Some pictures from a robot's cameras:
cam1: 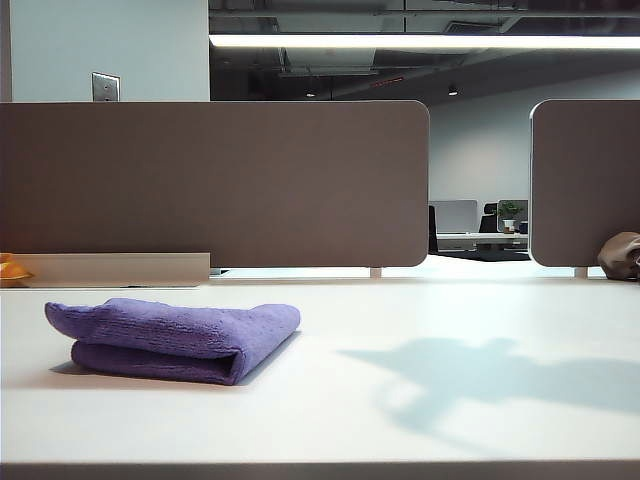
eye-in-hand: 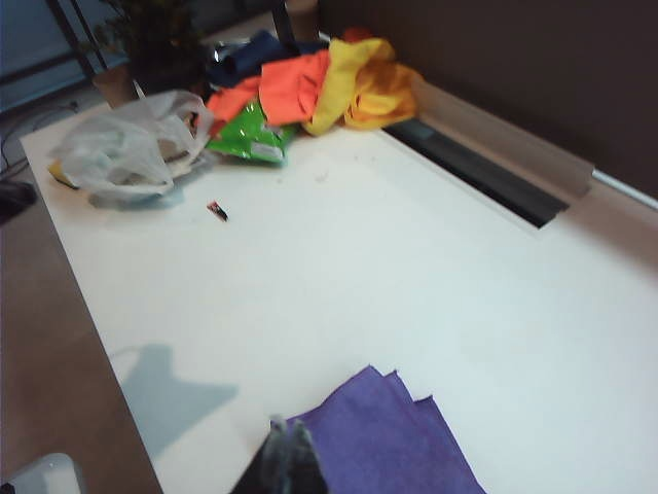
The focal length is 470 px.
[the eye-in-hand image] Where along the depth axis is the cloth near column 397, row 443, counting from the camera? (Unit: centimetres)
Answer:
Seen from the camera, the cloth near column 397, row 443 lies at a depth of 46.4 cm.
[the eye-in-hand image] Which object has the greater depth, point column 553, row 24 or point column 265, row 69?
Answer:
In terms of distance to the camera, between point column 553, row 24 and point column 265, row 69 the larger belongs to point column 265, row 69.
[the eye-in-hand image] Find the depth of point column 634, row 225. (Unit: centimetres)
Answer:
The z-distance from the camera to point column 634, row 225 is 63.0 cm.
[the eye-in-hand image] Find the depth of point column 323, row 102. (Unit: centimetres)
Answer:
The z-distance from the camera to point column 323, row 102 is 84.2 cm.
